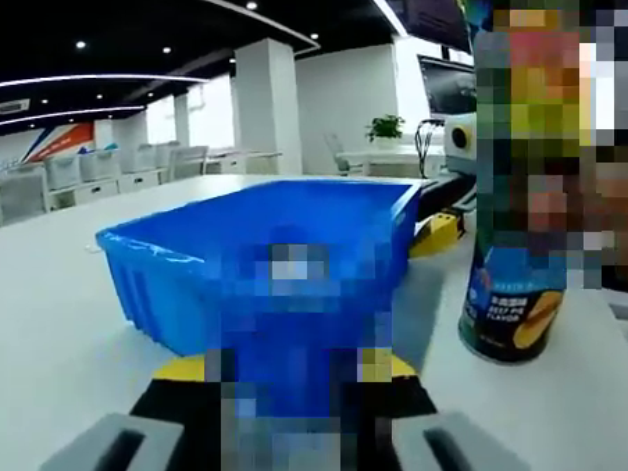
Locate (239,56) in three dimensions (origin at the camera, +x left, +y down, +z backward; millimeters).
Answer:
(1229, -3087, -4246)

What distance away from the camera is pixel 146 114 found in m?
5.63

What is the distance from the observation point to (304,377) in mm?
93

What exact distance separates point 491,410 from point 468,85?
3.679 ft

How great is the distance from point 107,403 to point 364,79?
17.143 ft

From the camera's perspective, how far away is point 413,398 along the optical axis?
2.83 inches

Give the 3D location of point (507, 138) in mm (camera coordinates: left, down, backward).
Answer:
(-90, -41, -107)

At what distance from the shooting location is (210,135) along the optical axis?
5.43 meters

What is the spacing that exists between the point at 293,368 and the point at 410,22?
36.66 inches

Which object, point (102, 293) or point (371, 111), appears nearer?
point (102, 293)

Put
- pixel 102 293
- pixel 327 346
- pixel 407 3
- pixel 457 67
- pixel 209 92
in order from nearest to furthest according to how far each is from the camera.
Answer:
pixel 327 346
pixel 102 293
pixel 407 3
pixel 457 67
pixel 209 92

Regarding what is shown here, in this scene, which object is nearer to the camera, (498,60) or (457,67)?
(498,60)

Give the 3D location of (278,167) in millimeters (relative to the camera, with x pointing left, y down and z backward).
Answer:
(547, -1061, -4461)

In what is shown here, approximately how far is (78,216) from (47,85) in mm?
5642

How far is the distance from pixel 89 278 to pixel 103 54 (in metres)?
5.16

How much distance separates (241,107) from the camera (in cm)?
451.0

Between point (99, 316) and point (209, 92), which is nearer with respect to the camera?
point (99, 316)

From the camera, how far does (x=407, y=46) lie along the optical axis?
4061 millimetres

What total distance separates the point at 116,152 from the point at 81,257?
2.25m

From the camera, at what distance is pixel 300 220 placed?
317mm

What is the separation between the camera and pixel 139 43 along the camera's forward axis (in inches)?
127.29

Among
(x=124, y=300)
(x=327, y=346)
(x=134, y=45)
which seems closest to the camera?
(x=327, y=346)

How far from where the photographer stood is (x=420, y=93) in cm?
426.5
